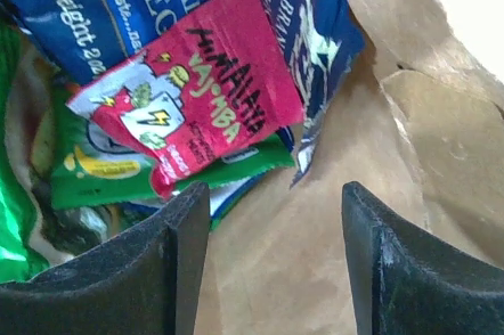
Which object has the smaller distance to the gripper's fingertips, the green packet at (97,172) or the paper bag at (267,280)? The paper bag
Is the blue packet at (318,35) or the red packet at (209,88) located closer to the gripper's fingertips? The blue packet
